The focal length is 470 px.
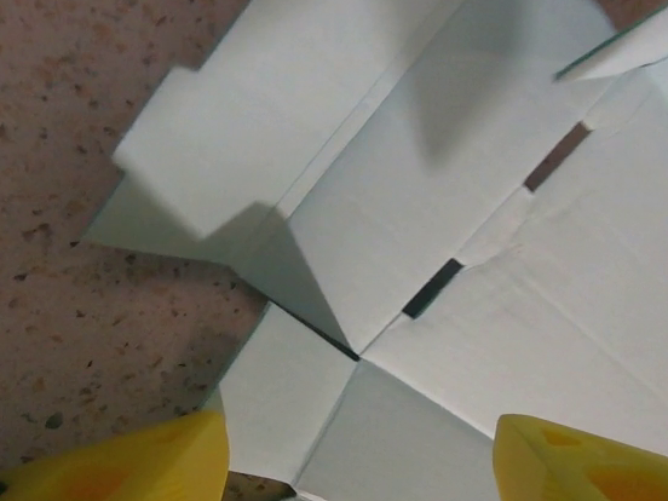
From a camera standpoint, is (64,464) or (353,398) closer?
(64,464)

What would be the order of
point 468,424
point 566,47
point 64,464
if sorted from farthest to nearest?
point 468,424 > point 566,47 > point 64,464

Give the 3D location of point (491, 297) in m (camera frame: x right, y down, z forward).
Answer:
(0.044, 0.013, 0.130)

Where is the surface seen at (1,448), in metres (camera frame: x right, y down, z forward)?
(-0.071, 0.042, 0.102)

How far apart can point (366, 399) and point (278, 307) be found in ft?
0.126

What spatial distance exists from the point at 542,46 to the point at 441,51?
23mm

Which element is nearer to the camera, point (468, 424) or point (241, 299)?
point (241, 299)

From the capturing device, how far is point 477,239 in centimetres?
12.2

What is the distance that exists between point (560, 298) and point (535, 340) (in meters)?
0.015

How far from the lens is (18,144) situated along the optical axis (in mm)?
115

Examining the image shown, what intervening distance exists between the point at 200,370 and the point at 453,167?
82 millimetres

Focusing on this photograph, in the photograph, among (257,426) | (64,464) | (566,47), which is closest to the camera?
(64,464)

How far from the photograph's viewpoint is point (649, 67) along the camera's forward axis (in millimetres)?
108

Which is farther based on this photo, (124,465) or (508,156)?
(508,156)

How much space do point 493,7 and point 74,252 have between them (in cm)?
11.1

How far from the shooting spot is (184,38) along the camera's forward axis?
14.0 centimetres

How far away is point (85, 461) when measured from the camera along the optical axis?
0.234 ft

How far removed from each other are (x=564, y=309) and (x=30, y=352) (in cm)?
13.8

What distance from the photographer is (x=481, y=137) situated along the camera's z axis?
0.366ft

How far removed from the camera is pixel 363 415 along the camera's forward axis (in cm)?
13.9

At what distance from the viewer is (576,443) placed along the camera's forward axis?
0.240 ft

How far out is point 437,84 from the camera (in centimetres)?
10.7

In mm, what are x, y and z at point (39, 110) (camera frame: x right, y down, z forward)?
(-72, -34, 119)
